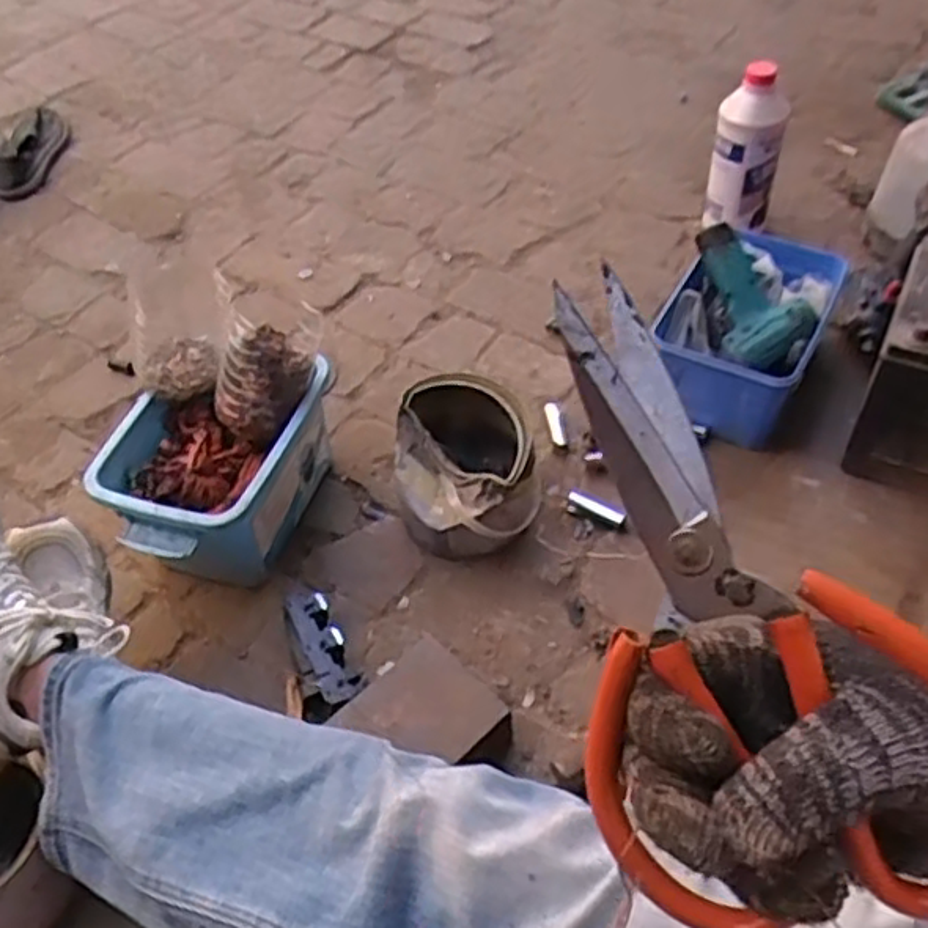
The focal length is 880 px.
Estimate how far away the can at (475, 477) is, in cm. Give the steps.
Edge pixels: (464, 373), (464, 559)
Physical size ≈ 20.6 cm
Apparent size = 559 - 373 = 186 px
Distance = focal length * physical size / apparent size = 880 * 20.6 / 186 = 97.5 cm
